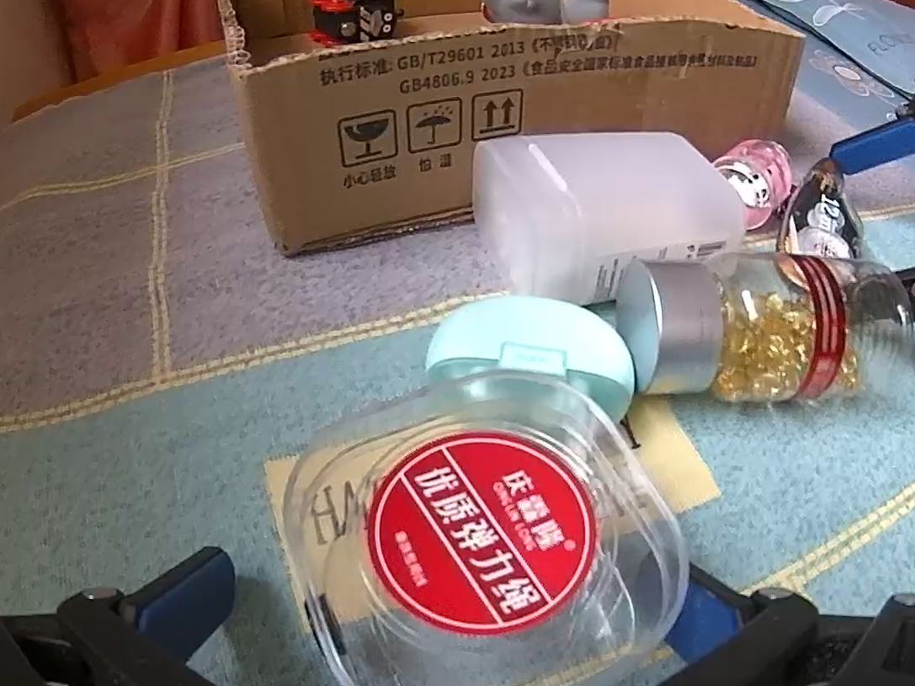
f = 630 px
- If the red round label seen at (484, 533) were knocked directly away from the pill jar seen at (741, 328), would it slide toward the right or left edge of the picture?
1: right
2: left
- 2
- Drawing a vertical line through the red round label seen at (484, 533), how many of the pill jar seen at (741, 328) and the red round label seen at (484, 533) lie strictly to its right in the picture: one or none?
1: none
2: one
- 2
